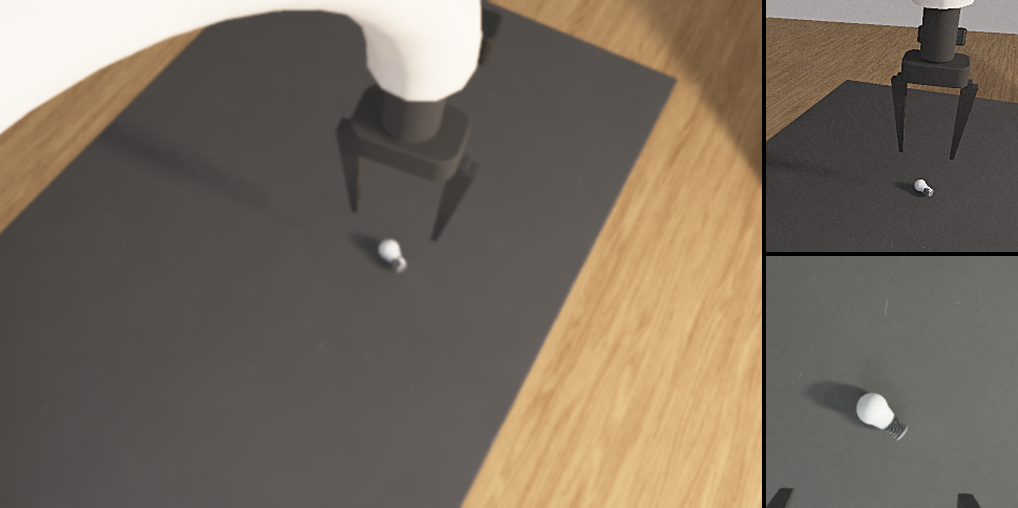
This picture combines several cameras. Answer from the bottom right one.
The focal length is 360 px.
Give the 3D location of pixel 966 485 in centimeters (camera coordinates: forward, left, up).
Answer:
(24.7, -5.0, -6.9)

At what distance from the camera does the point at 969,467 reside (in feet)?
0.80

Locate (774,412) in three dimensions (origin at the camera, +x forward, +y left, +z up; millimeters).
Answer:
(238, 78, -20)

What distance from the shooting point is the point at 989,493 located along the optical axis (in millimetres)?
248

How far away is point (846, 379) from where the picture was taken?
231 millimetres

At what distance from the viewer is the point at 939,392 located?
0.759ft

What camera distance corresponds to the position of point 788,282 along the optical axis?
0.712 feet

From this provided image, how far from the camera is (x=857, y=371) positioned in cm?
23.0

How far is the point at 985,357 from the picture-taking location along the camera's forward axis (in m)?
0.23

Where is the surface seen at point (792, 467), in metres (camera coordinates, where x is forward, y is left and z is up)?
(0.248, 0.068, -0.058)

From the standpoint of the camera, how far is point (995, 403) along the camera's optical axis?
0.23 meters

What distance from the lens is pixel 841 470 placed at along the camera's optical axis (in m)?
0.25
